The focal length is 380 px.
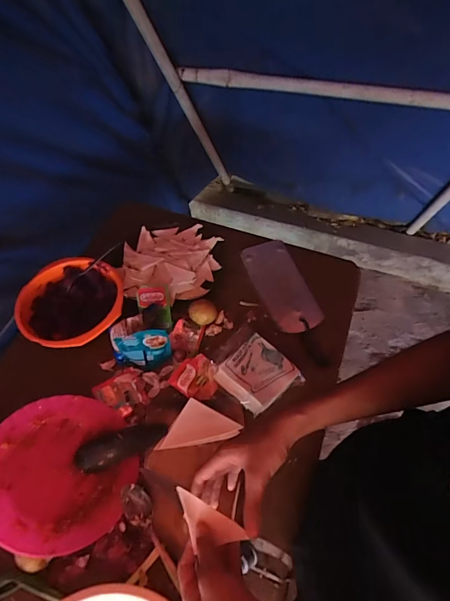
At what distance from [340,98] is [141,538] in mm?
1226

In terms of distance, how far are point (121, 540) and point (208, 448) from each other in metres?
0.176

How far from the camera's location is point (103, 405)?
0.636m

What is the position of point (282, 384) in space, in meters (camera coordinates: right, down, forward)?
(0.102, 0.148, 0.660)

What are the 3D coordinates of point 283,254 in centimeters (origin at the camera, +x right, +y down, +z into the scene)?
(13.1, -10.4, 84.4)

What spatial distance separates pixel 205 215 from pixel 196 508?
1626 mm

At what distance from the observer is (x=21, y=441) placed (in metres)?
0.574

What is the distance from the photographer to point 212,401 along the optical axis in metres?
0.651

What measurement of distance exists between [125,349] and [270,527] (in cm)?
36.5

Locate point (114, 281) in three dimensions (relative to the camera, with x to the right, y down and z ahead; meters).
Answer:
(-0.229, -0.040, 0.773)

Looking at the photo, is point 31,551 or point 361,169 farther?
point 361,169

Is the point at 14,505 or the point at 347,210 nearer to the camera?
the point at 14,505

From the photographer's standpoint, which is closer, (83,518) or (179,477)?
(83,518)

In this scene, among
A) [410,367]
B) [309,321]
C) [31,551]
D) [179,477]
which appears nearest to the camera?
[410,367]

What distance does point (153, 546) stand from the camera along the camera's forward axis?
541mm

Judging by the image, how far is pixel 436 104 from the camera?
3.632 ft

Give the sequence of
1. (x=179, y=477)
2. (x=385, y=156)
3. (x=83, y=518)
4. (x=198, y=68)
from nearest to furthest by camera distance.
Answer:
1. (x=83, y=518)
2. (x=179, y=477)
3. (x=198, y=68)
4. (x=385, y=156)

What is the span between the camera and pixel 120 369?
0.700m

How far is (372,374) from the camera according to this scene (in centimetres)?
42.2

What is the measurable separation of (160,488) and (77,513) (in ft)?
0.388

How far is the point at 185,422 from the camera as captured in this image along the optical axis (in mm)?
623

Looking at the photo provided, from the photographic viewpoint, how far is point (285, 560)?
537 mm

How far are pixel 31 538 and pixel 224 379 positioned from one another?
1.153ft
